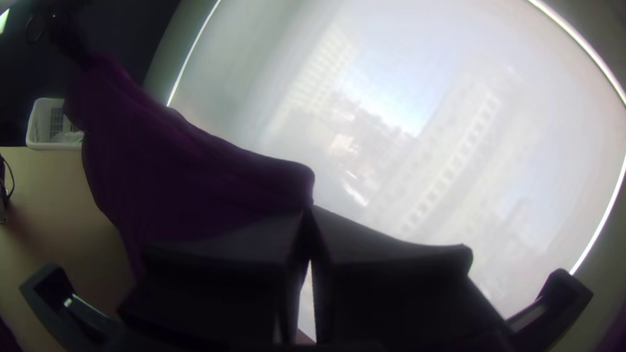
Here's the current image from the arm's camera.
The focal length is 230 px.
Point <421, 96> sits 22 inches from the camera.
The depth at point <474, 104> is 19 inches.
The depth at point <334, 57> is 26 inches.
The straight-line distance between point <421, 96> and point <394, 217> is 14 inches.
Of the two, point <198, 58> and point <394, 217>, the one nearest the camera is point <394, 217>.
Looking through the camera, point <487, 175> is about 20 inches away.
In this image, the depth of point <446, 47> is roughly 20 inches.
In the real scene, point <487, 175> and point <474, 104> are separated by 8 inches, point to point.
